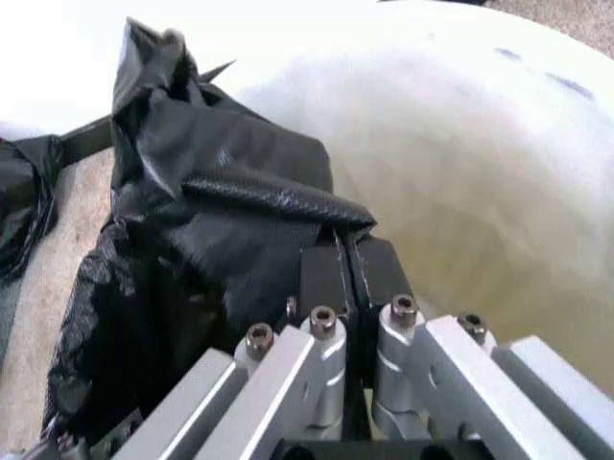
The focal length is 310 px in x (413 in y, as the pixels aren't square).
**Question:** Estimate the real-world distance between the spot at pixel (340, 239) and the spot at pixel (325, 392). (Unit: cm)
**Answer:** 5.0 cm

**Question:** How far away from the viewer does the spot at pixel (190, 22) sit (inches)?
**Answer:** 17.9 in

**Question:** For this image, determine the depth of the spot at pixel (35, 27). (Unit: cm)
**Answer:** 44.8 cm

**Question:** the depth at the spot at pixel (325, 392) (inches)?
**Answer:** 3.4 in

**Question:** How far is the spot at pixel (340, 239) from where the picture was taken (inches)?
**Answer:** 4.9 in

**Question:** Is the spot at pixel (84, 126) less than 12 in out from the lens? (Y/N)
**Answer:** N

